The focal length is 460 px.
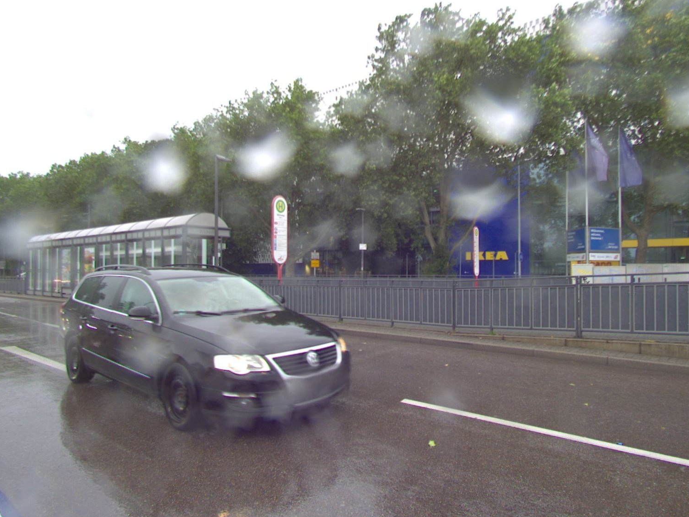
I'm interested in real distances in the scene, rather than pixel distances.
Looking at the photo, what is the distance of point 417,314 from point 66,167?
6712cm

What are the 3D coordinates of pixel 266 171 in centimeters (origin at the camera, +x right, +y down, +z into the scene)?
(-632, -685, 3744)

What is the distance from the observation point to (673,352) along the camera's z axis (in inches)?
247

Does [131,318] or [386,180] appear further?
[386,180]

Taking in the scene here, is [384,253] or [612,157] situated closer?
[612,157]

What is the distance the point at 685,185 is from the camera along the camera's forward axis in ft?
96.1

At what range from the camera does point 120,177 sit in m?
57.0

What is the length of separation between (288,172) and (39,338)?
37408mm

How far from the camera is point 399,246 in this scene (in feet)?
184

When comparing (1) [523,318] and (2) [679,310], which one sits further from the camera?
(1) [523,318]

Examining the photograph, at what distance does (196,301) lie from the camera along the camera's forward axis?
638cm

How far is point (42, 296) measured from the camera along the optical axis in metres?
23.8

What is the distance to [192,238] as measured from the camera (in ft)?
58.3

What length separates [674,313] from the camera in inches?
253

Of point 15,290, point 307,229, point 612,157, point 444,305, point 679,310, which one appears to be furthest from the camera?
point 307,229

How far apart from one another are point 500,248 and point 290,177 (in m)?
30.9

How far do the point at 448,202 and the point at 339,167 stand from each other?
8.90 metres

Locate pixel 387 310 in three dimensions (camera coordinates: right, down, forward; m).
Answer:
(0.91, 1.04, 9.56)

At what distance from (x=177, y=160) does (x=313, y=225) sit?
42.9 ft

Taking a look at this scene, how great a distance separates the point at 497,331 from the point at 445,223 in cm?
2856

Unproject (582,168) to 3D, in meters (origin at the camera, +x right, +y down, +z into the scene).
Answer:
(16.62, -6.11, 32.00)

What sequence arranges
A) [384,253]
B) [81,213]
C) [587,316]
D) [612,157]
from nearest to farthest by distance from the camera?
[587,316]
[612,157]
[384,253]
[81,213]

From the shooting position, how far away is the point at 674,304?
6452 millimetres
